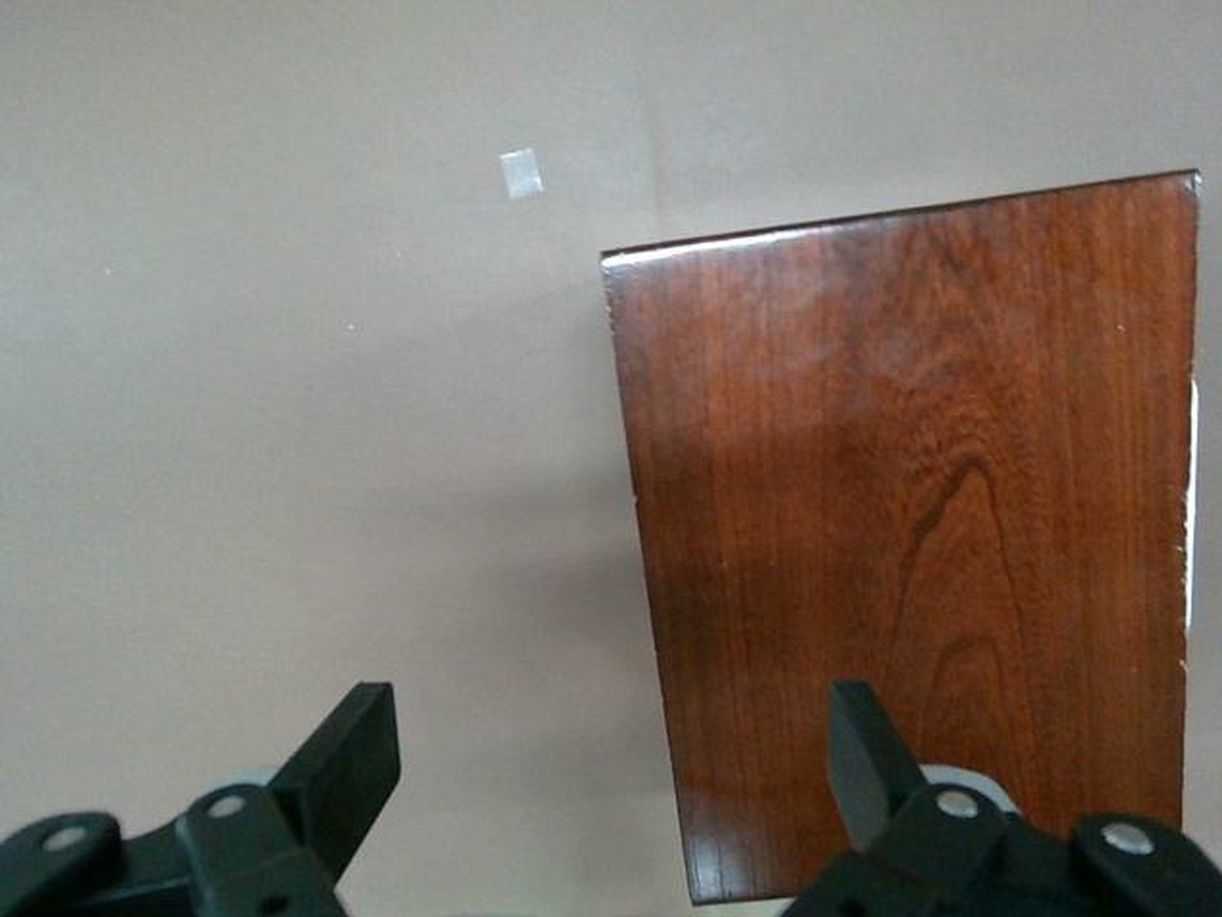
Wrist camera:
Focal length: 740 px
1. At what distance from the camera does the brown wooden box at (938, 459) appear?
33.7 cm.
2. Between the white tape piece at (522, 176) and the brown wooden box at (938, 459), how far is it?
34.1 cm or so.
